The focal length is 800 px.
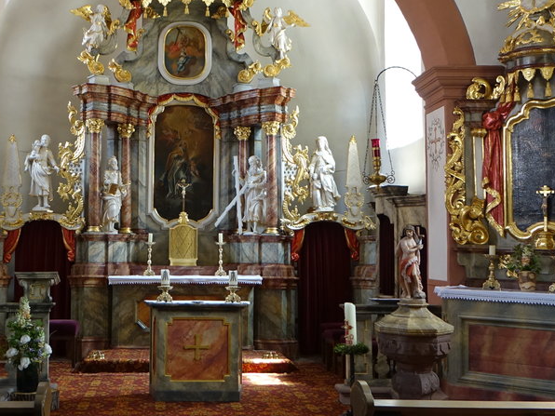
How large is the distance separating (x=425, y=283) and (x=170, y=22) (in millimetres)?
6157

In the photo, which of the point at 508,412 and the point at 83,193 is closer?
the point at 508,412

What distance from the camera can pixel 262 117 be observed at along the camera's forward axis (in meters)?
13.4

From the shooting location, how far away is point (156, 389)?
866 cm

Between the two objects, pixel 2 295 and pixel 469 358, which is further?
pixel 2 295

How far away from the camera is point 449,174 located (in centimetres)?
825

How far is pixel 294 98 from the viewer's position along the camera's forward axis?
15.0 m

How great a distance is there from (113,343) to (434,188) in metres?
6.38

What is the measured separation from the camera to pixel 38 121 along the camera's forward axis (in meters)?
14.6

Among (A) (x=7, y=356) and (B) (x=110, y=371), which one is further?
(B) (x=110, y=371)

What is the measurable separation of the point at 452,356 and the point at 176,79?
7.85 m

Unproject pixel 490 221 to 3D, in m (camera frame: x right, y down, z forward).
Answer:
(2.04, 0.12, 8.05)

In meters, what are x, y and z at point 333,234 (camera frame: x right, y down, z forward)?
(0.94, 0.45, 13.85)

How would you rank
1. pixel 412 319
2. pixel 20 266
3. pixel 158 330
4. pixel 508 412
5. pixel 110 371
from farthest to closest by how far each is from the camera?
pixel 20 266 → pixel 110 371 → pixel 158 330 → pixel 412 319 → pixel 508 412

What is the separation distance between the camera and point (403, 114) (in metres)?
14.5

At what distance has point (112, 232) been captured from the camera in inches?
509

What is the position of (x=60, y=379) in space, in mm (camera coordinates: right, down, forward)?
(-2816, 2224, 10246)

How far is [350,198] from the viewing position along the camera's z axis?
44.9ft

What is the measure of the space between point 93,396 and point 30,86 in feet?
25.2

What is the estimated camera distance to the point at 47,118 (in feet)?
48.0

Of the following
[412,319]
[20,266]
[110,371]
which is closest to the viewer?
[412,319]

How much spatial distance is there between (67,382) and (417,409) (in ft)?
21.7

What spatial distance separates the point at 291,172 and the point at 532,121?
638cm
